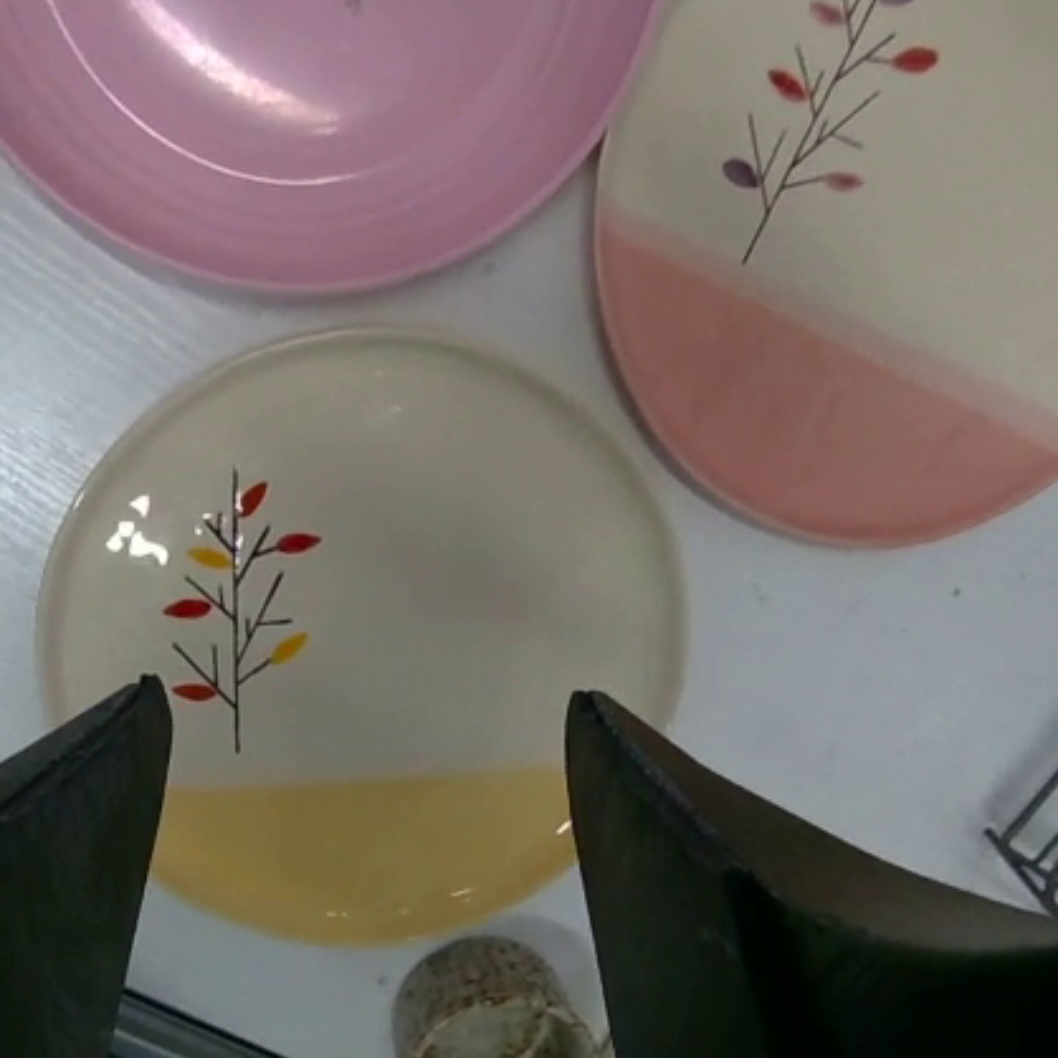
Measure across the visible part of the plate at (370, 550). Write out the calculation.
True size: about 20.8 cm
Edge pixels: (204, 380), (538, 884)
Apparent size = sqrt((538 - 204)^2 + (884 - 380)^2) = 605 px
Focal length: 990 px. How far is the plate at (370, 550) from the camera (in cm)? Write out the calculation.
Distance from the camera = focal length * true size / apparent size = 990 * 20.8 / 605 = 34.0 cm
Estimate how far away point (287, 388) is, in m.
0.30
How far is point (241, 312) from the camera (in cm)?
29.1
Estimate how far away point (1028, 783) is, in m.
0.38
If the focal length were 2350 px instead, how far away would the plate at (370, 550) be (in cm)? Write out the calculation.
Distance from the camera = focal length * true size / apparent size = 2350 * 20.8 / 605 = 80.8 cm
